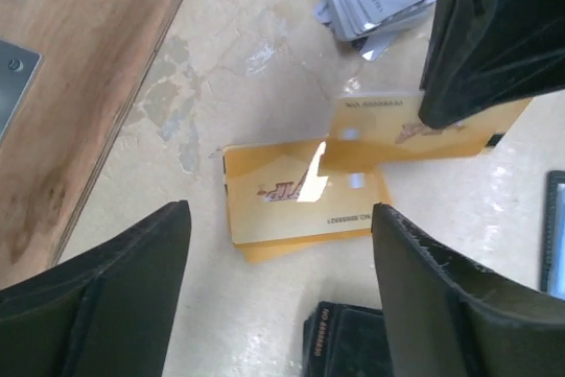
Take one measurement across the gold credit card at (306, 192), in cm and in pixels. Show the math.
Physical size ≈ 9.2 cm
Edge pixels: (228, 199), (385, 185)
Size in pixels = sqrt((385 - 228)^2 + (199 - 185)^2) = 158 px
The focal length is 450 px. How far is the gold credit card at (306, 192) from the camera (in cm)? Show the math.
Depth = focal length * physical size / size in pixels = 450 * 9.2 / 158 = 26.2 cm
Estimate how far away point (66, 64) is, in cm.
28.2
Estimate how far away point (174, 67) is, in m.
0.295
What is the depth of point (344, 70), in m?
0.295
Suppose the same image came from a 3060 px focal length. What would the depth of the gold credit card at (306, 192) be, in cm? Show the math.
Depth = focal length * physical size / size in pixels = 3060 * 9.2 / 158 = 178.2 cm
